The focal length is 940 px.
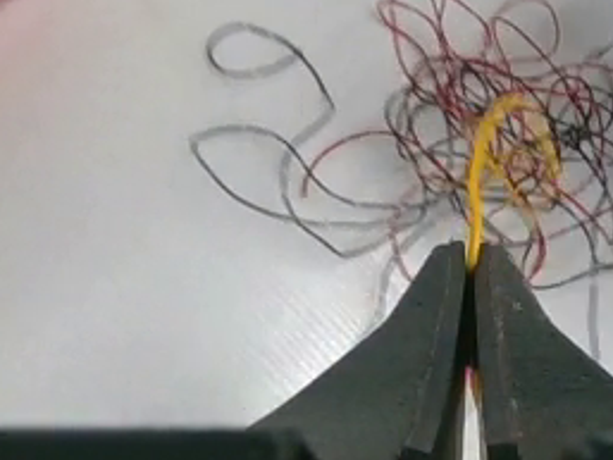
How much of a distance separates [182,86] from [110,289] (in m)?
0.107

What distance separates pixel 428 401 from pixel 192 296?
0.388 meters

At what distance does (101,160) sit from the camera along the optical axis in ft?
1.560

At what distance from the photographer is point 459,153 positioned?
49.3cm

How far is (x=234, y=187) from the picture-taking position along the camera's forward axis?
47.9 cm

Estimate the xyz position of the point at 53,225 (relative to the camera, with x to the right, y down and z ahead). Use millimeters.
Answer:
(-120, -3, 467)

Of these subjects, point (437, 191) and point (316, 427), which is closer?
point (316, 427)

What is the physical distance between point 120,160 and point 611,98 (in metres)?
0.265

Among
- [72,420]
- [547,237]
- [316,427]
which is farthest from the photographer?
[547,237]

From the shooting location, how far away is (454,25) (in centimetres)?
50.8

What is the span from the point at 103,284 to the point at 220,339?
6.0 centimetres

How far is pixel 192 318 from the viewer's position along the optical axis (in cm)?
46.4

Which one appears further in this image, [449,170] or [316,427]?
[449,170]

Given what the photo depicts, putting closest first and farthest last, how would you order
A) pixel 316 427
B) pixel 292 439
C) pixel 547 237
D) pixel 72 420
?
pixel 292 439
pixel 316 427
pixel 72 420
pixel 547 237

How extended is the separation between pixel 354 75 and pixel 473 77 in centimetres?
6.6

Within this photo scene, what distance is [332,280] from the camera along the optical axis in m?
0.474

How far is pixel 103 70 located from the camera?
1.589ft

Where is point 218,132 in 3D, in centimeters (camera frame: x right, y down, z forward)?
(-4.7, -5.0, 48.4)

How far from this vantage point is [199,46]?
492 millimetres

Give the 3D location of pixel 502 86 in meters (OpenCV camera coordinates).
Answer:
(0.104, -0.078, 0.502)

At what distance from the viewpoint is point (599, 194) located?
49.3 cm

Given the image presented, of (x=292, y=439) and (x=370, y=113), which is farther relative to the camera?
(x=370, y=113)

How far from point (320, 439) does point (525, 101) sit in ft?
1.466
